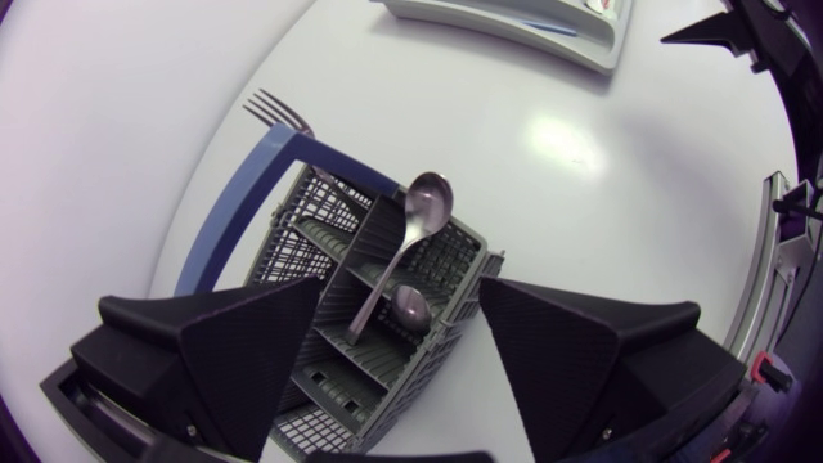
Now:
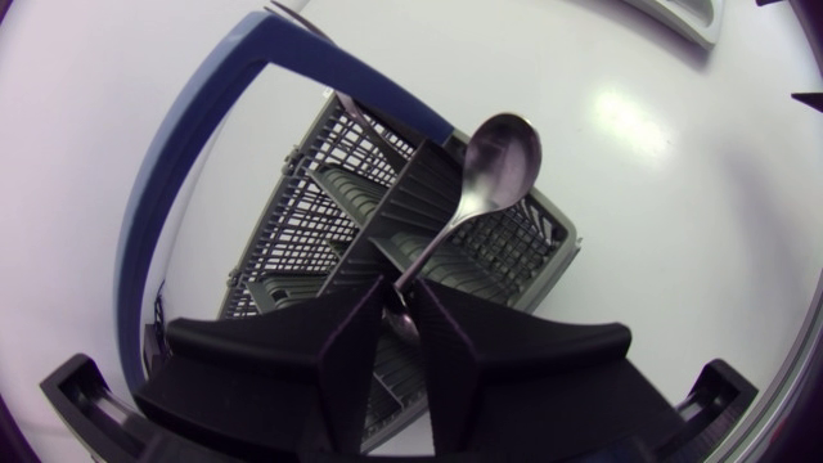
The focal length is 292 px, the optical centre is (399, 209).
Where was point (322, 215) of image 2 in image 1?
[300, 258]
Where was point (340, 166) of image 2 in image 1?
[312, 217]
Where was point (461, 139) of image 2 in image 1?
[403, 191]
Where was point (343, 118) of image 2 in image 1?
[314, 180]
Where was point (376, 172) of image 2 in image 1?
[340, 221]
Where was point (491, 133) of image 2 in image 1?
[420, 186]
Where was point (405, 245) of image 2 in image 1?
[372, 271]
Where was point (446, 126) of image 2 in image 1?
[394, 184]
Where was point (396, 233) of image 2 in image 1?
[365, 263]
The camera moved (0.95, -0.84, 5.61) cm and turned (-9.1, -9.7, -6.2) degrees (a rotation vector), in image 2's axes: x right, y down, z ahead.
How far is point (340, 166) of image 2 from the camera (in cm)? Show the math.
In image 1: (312, 217)
Lens distortion: small
Without the rotation = (312, 217) rotated by (9.1, 9.7, 6.2) degrees = (365, 164)
Shift in x = 365 - 340 = 25 px
Pixels from centre = 365 - 399 = -34 px
Depth = (focal length * move right - pixels from centre * move ahead) / shift = (292 * 0.95 - (-34) * 5.61) / 25 = (277.4 - (-190.74)) / 25 = 468.14 / 25 = 18.7 cm
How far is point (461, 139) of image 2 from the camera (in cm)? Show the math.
In image 1: (403, 191)
Lens distortion: small
Without the rotation = (403, 191) rotated by (9.1, 9.7, 6.2) degrees = (458, 146)
Shift in y = 146 - 139 = 7 px, too small to triangulate
Depth by eye: about 11.5 cm
